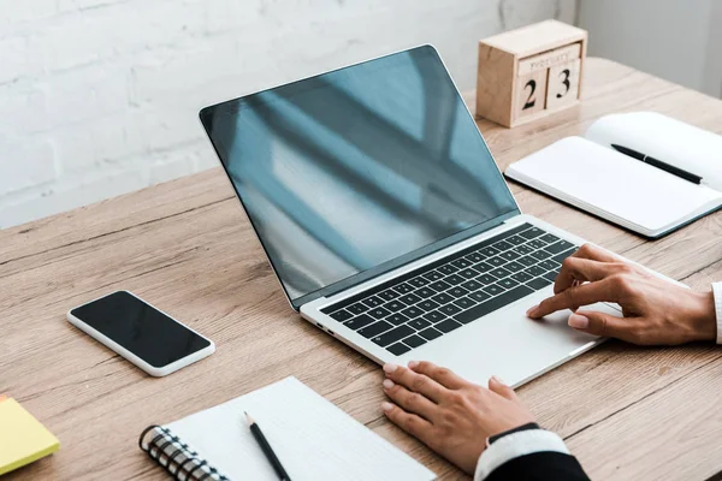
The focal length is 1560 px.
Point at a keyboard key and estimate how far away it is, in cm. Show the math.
Location: (492, 304)
Edge pixels: (437, 325), (530, 289)
Apparent span = √((530 - 437)² + (325 - 289)²) = 100 px
Actual span ≈ 9.4 cm
Distance from the camera = focal length × actual span / apparent span = 1560 × 9.4 / 100 = 146.6 cm
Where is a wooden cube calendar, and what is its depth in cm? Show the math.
Location: (530, 72)
Edge pixels: (477, 107), (586, 35)
Apparent span = √((586 - 477)² + (107 - 35)²) = 131 px
Actual span ≈ 15.9 cm
Distance from the camera = focal length × actual span / apparent span = 1560 × 15.9 / 131 = 189.3 cm
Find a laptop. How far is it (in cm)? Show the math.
Location: (395, 219)
Edge pixels: (258, 93), (557, 363)
Apparent span = √((557 - 258)² + (363 - 93)²) = 403 px
Actual span ≈ 39.9 cm
Distance from the camera = focal length × actual span / apparent span = 1560 × 39.9 / 403 = 154.5 cm
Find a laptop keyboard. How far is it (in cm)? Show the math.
Location: (454, 289)
Edge pixels: (350, 327), (574, 245)
Apparent span = √((574 - 350)² + (327 - 245)²) = 239 px
Actual span ≈ 23.0 cm
Distance from the camera = focal length × actual span / apparent span = 1560 × 23.0 / 239 = 150.1 cm
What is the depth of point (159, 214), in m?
1.688
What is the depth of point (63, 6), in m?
2.269
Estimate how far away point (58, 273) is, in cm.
156.6
